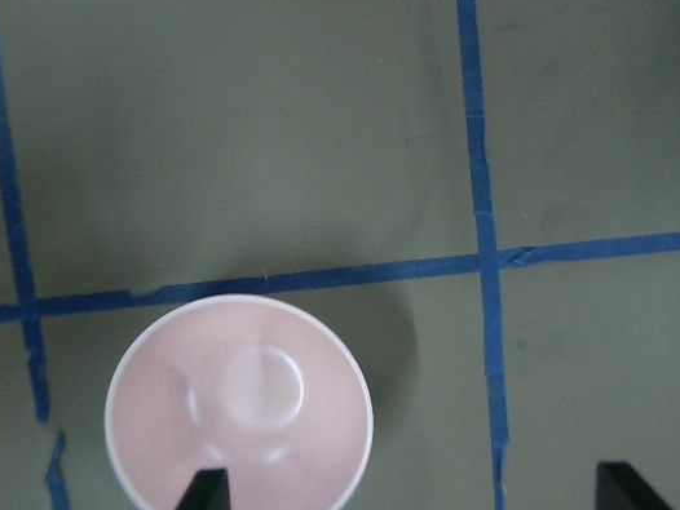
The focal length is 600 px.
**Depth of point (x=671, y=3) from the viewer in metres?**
It's 0.299 meters away.

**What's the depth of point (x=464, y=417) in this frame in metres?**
Roughly 0.321 meters.

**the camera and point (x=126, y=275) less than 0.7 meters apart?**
yes

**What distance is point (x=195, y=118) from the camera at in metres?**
Point (x=195, y=118) sits about 0.307 meters away.

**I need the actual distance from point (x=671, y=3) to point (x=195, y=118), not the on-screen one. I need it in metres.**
About 0.248 meters.

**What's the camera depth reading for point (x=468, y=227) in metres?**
Estimated at 0.311 meters.

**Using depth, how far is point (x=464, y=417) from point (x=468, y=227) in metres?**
roughly 0.103 meters

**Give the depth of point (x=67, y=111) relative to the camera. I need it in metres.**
Estimated at 0.307 meters.

